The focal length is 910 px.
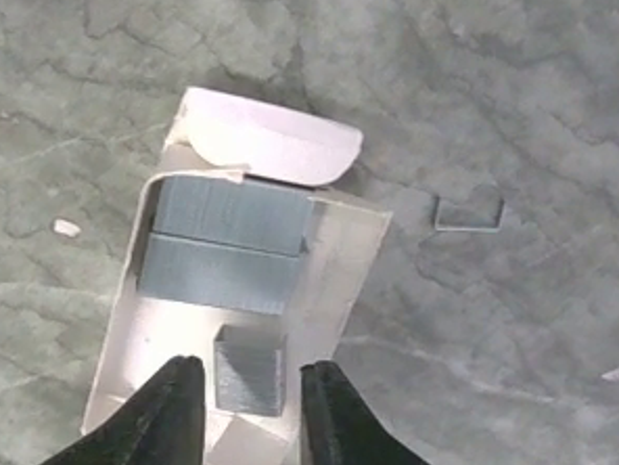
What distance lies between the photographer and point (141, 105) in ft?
0.48

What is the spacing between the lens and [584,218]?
17.3 centimetres

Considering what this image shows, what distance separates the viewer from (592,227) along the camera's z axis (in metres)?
0.17

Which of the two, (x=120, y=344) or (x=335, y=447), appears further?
(x=120, y=344)

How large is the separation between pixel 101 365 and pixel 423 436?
70 mm

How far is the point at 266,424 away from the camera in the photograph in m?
0.18

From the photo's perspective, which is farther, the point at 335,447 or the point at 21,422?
the point at 21,422

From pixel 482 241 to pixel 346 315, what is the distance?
0.03 meters

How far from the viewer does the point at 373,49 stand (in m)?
0.15

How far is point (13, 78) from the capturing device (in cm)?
14.2

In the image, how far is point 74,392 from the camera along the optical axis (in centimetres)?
17.2

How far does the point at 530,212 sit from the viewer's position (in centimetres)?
17.0

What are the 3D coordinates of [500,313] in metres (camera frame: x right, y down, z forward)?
(0.038, 0.016, 0.180)

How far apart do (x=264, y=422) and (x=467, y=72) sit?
7.5cm

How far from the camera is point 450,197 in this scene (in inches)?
6.53

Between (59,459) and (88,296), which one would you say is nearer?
(59,459)

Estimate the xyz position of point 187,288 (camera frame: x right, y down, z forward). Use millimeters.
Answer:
(-21, 10, 156)

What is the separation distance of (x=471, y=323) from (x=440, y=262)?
16mm

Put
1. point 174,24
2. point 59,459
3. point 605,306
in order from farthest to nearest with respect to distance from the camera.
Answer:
point 605,306 → point 174,24 → point 59,459

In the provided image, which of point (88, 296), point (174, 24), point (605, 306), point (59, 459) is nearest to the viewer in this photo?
point (59, 459)

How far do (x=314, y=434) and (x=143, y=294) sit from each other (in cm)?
6.0

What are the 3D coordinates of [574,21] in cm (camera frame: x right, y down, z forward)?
(4.4, -3.5, 15.4)

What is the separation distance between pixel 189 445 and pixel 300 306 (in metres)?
0.04
